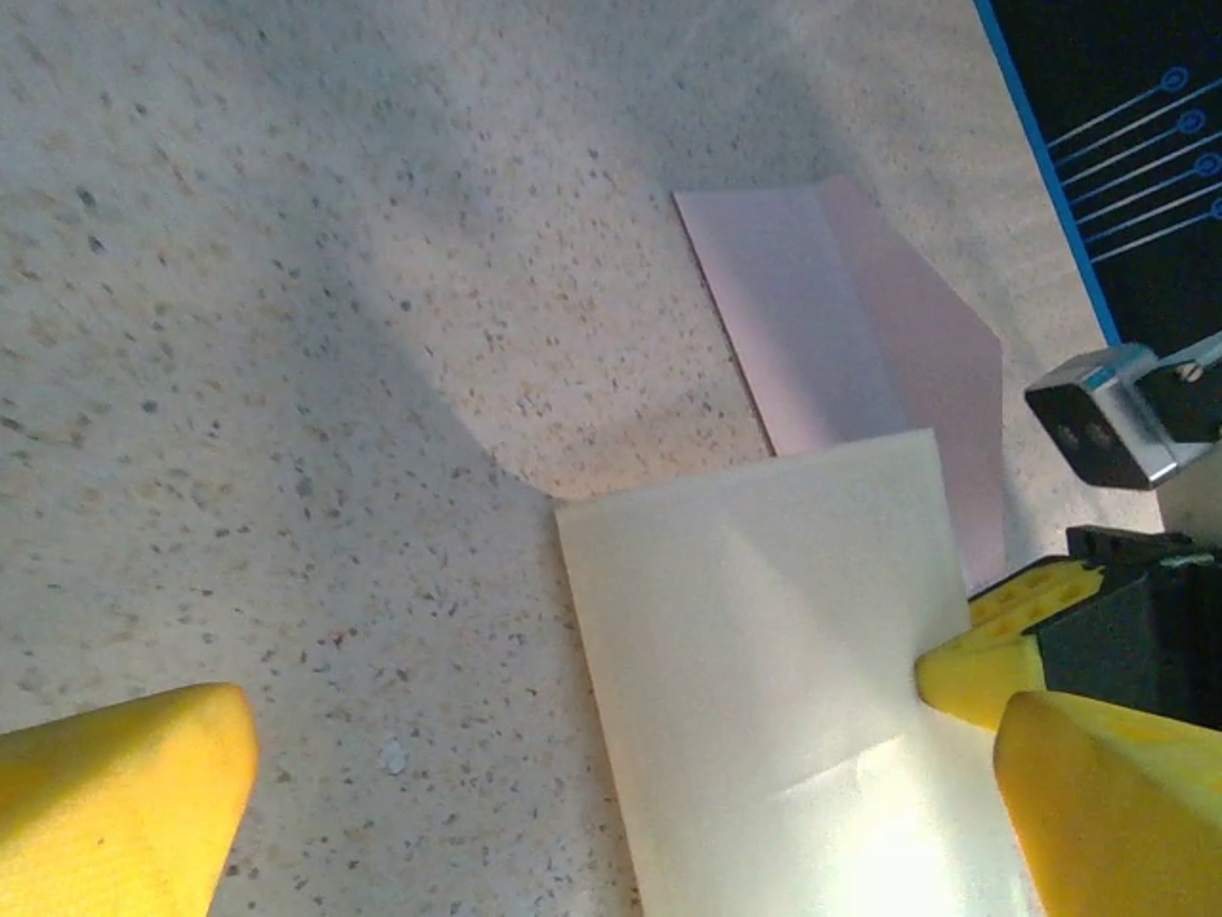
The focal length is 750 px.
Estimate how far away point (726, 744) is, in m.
0.211
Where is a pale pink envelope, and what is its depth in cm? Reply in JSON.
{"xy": [854, 342], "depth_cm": 36.4}
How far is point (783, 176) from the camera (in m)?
0.362
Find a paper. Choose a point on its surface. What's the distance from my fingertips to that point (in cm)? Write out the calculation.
Where the fingertips would meet: at (620, 730), depth ≈ 9.3 cm
Paper: at (760, 602), depth ≈ 22.0 cm
Forward = object depth − fingertip depth = 22.0 − 9.3 = 12.7 cm
Right of the fingertips ≈ 4.3 cm
Down from the fingertips ≈ 0.9 cm
Straight-line distance = √(forward² + right² + down²) = √(12.7² + 4.3² + 0.9²) = 13.4 cm
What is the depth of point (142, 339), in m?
0.174
